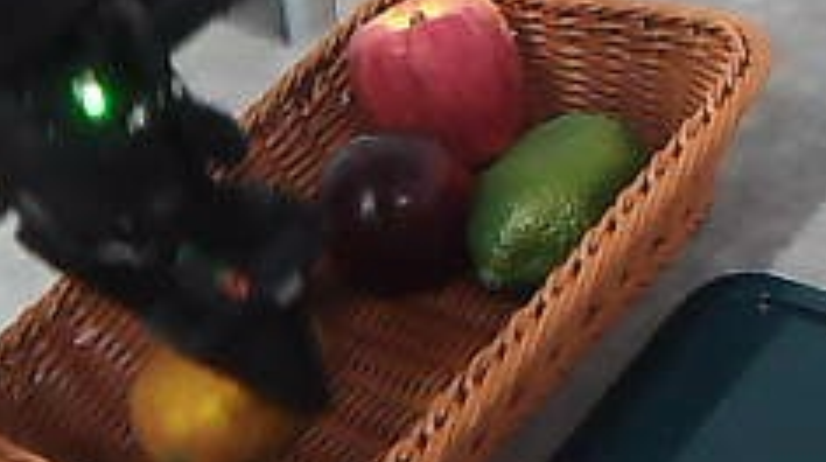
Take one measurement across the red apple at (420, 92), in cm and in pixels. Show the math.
Actual size ≈ 6.5 cm
Edges: (368, 119), (516, 45)
Size in pixels = √((516 − 368)² + (119 − 45)²) = 165 px
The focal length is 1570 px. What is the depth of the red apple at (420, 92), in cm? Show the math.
Distance from the camera = focal length × actual size / size in pixels = 1570 × 6.5 / 165 = 61.8 cm
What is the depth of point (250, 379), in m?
0.512
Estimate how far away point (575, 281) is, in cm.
51.5
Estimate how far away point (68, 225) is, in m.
0.455
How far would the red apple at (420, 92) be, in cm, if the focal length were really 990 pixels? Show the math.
Distance from the camera = focal length × actual size / size in pixels = 990 × 6.5 / 165 = 39.0 cm
